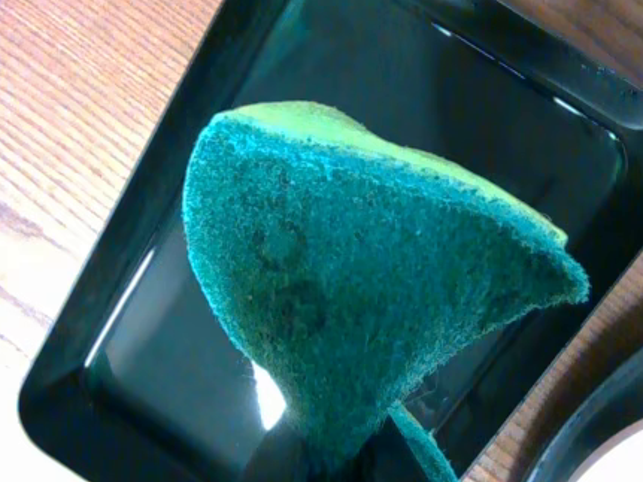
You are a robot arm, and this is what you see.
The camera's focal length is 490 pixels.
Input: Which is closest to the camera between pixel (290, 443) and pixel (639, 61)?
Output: Pixel (290, 443).
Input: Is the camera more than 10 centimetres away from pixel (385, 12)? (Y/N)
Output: Y.
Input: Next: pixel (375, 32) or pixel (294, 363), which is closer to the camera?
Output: Pixel (294, 363).
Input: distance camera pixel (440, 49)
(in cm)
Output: 21.7 centimetres.
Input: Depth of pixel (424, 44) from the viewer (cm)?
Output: 21.8 centimetres.
